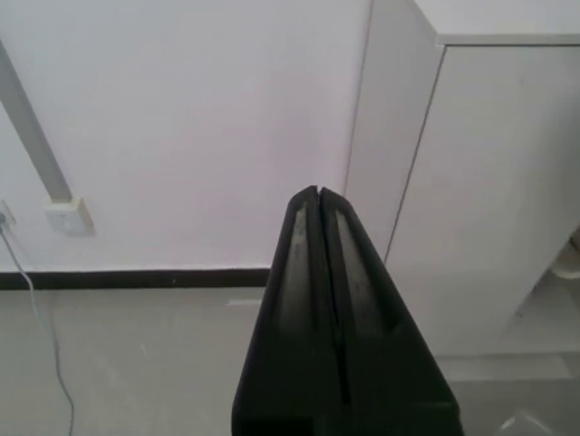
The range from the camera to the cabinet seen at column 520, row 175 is 19.2 in.
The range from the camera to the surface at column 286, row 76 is 27.3 in.
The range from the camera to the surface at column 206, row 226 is 36.9 in.
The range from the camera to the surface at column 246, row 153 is 31.5 in.
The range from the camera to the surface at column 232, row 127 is 29.8 in.
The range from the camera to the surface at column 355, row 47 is 26.2 in.
